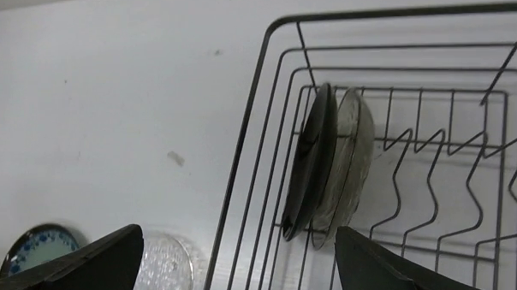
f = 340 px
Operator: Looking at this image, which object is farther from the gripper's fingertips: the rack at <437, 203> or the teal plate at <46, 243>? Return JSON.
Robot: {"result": "teal plate"}
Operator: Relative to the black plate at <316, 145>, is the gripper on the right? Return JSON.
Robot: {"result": false}
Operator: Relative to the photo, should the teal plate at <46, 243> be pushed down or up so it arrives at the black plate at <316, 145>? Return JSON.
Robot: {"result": "up"}
